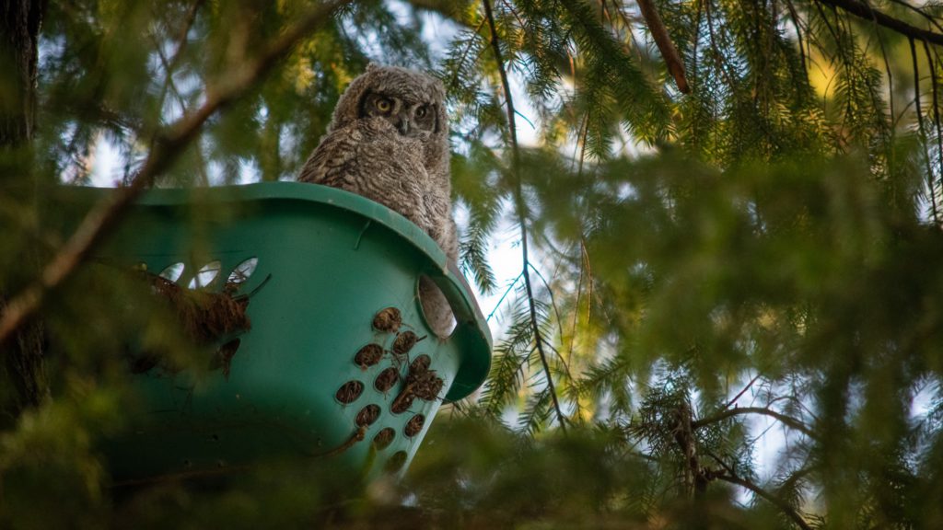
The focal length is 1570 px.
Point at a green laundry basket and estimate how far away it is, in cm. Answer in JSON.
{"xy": [292, 329], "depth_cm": 192.2}
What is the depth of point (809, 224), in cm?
173.1
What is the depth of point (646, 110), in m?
2.355
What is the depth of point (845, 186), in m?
1.685
